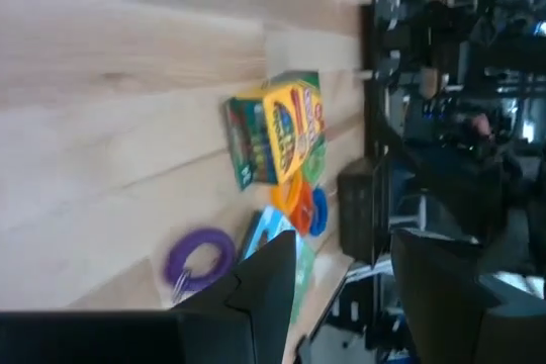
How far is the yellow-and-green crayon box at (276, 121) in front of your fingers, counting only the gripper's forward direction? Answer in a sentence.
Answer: The axial distance from the jaws to the yellow-and-green crayon box at (276, 121) is 6.0 inches.
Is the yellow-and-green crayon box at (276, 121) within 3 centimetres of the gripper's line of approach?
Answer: no
